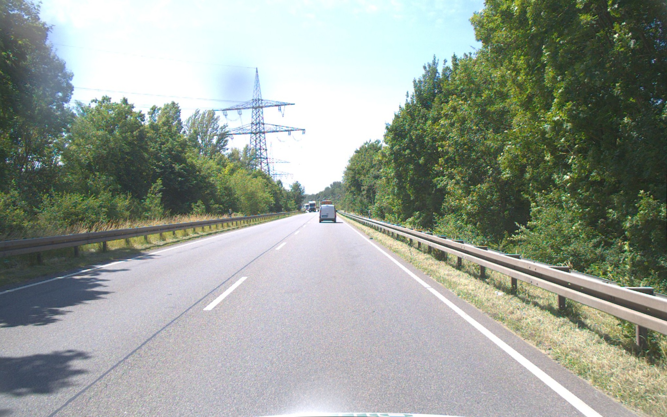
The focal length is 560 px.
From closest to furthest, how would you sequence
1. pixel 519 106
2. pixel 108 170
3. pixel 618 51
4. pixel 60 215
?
pixel 618 51
pixel 519 106
pixel 60 215
pixel 108 170

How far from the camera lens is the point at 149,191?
46.3 metres

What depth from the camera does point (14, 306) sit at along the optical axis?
8498mm

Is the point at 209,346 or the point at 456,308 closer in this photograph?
the point at 209,346

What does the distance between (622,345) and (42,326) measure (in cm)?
684

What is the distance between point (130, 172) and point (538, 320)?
43821 mm

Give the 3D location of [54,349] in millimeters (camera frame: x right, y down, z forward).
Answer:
(-3011, 1454, 5932)

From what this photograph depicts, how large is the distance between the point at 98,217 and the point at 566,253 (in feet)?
67.0

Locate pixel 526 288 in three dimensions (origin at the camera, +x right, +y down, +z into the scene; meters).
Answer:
(3.34, 1.42, 10.00)

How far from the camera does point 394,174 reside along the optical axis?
4347 cm

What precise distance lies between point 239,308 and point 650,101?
929cm

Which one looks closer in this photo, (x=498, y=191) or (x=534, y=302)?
(x=534, y=302)

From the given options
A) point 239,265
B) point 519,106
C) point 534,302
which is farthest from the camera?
point 519,106

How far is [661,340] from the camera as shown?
5.75 m

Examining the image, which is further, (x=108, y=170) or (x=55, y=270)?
(x=108, y=170)

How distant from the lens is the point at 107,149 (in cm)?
4167

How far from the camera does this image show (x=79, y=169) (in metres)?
40.6

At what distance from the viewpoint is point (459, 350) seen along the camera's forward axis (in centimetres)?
607

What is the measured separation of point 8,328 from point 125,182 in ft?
130

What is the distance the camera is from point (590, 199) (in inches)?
583

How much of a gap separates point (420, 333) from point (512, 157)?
1453cm

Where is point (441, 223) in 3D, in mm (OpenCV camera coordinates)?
(6121, 1058, 33378)

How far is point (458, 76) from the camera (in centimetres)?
2392
